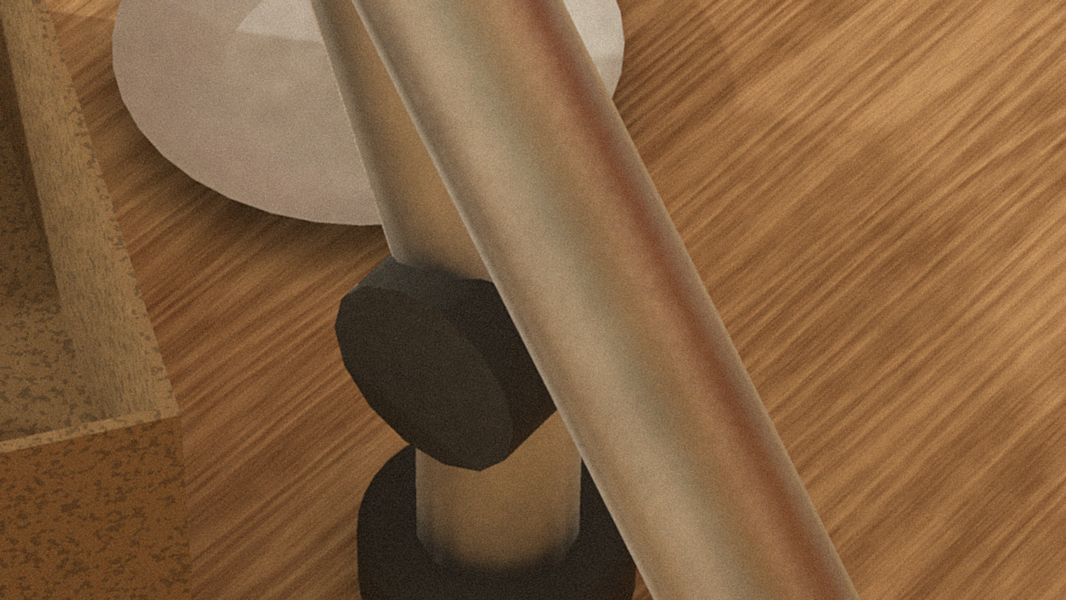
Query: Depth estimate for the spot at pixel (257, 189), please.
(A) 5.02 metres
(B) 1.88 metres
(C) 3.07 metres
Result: (B)
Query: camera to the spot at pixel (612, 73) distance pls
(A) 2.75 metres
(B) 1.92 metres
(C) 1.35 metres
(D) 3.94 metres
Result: (B)
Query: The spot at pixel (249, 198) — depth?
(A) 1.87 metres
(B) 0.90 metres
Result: (A)
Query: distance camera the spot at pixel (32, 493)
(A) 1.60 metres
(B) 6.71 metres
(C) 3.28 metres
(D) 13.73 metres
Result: (A)
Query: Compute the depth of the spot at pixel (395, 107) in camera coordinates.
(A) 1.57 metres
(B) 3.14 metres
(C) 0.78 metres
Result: (A)
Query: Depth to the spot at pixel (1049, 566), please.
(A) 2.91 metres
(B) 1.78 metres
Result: (B)
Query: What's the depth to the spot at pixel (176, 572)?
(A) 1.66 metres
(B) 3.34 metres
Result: (A)
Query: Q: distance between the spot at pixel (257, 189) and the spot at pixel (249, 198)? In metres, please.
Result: 0.01 metres.
